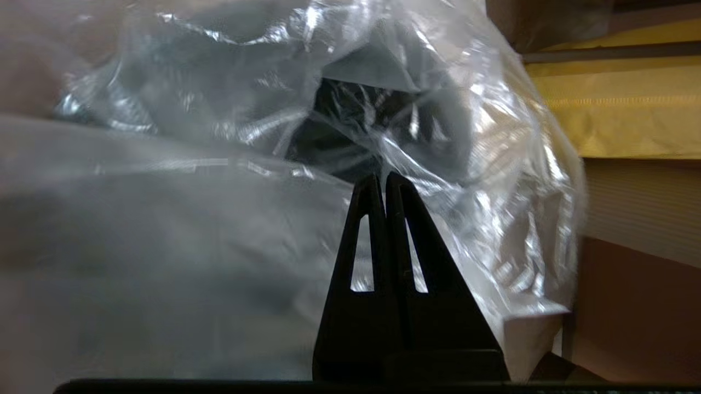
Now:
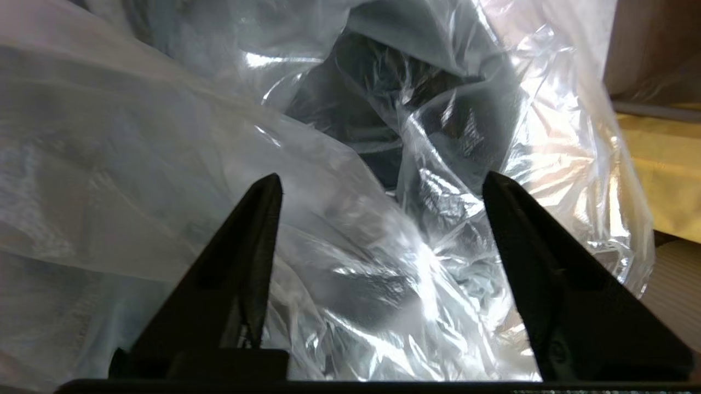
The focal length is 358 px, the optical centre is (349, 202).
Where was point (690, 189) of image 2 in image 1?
[577, 116]
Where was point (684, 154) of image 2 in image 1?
[566, 89]
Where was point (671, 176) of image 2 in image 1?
[561, 109]
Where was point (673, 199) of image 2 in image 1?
[567, 127]
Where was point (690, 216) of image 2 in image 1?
[582, 137]
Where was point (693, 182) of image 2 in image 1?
[577, 110]
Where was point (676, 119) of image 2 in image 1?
[552, 61]
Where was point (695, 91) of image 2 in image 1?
[558, 35]
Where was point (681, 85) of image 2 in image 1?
[547, 31]
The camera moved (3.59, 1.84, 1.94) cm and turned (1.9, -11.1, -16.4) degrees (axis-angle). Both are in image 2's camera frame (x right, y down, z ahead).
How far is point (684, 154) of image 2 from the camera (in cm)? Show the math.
In image 1: (566, 89)
Lens distortion: small
Without the rotation = (566, 89) rotated by (-1.9, 11.1, 16.4) degrees = (699, 171)
Parallax in y = 171 − 154 = 17 px
Pixels from centre = 171 − 202 = -31 px
Depth = (focal length × move down − pixels from centre × move ahead) / parallax = (358 × 1.84 − (-31) × 1.94) / 17 = (658.72 − (-60.14)) / 17 = 718.86 / 17 = 42.3 cm
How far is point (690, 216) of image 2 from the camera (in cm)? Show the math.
In image 1: (582, 137)
Lens distortion: too large to triangulate
Estimated depth ≈ 45.0 cm
